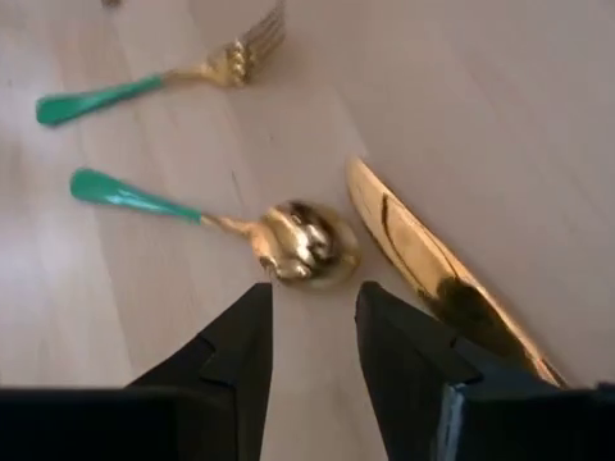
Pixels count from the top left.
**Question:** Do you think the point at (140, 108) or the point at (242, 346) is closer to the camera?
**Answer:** The point at (242, 346).

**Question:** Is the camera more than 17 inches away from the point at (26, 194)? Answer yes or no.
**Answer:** No.

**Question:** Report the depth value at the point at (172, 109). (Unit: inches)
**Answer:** 8.2 inches.

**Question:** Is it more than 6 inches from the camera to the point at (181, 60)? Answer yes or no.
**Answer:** Yes.

